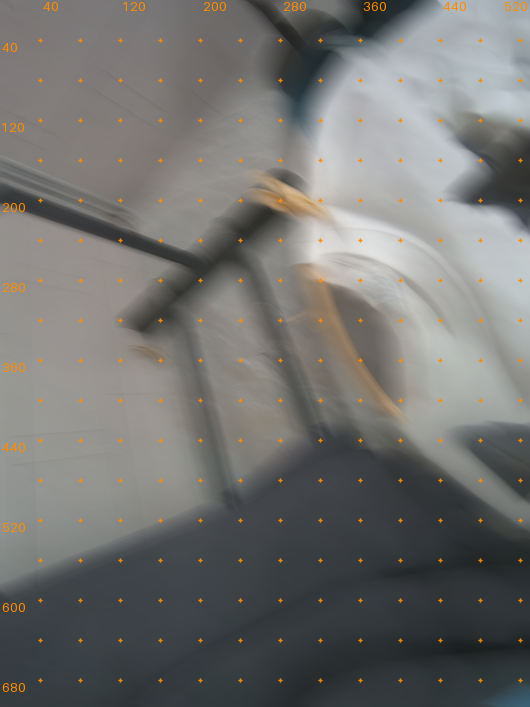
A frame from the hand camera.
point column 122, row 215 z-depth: 0.785 meters
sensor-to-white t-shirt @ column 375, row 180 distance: 0.271 meters
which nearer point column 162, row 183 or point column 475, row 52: Point column 475, row 52
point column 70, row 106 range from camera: 0.585 meters
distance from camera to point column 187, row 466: 0.550 meters
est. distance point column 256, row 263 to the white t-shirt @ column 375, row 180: 0.249 meters
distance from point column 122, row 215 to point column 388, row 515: 0.774 meters
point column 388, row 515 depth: 0.303 meters
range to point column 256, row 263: 0.501 meters
